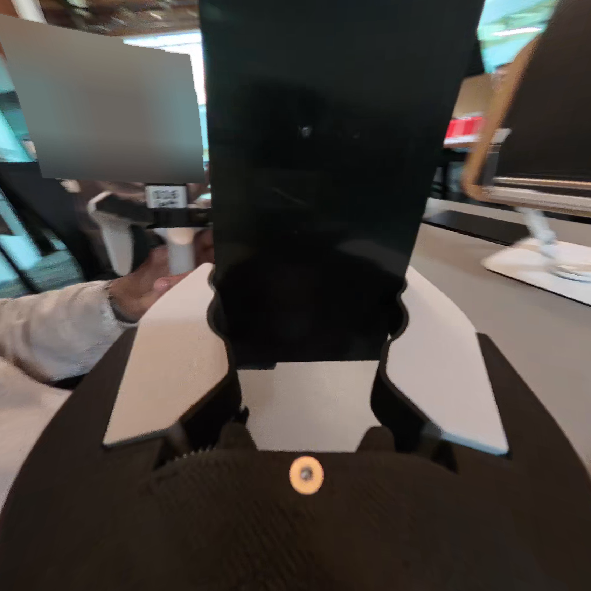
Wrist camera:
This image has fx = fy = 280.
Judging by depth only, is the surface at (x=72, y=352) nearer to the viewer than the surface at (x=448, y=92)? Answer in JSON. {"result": false}
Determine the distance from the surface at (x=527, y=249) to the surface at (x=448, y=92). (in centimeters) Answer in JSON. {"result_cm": 57.9}
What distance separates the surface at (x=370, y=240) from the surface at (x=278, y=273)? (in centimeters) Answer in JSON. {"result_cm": 3.5}
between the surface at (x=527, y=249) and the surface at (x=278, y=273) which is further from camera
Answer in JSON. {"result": "surface at (x=527, y=249)"}
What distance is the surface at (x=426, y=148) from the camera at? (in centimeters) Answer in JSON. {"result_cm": 7.9}
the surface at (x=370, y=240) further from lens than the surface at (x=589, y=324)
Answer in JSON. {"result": false}
